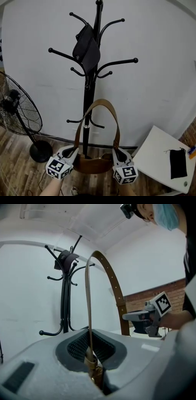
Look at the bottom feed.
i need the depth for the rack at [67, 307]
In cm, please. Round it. 29 cm or so.
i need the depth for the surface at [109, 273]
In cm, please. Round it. Looks like 24 cm.
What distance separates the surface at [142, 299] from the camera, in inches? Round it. Looks like 48 in.
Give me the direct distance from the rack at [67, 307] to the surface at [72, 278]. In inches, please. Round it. 25 in
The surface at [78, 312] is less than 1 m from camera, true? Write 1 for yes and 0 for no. 1
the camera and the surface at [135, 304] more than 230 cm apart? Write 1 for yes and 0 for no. 0
